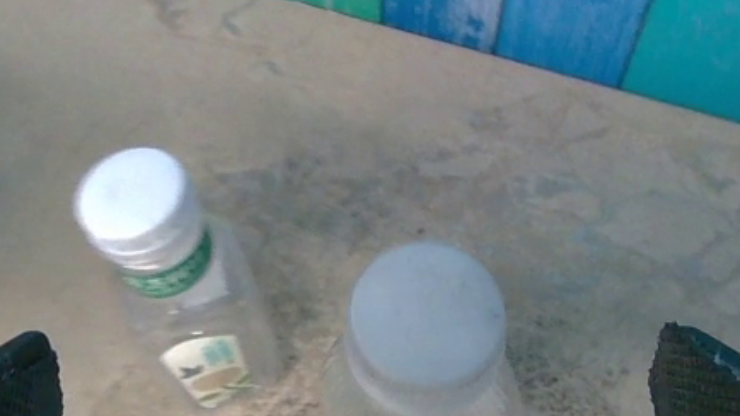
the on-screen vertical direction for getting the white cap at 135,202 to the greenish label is down
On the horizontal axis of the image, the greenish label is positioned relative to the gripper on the left.
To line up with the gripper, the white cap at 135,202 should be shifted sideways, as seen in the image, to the right.
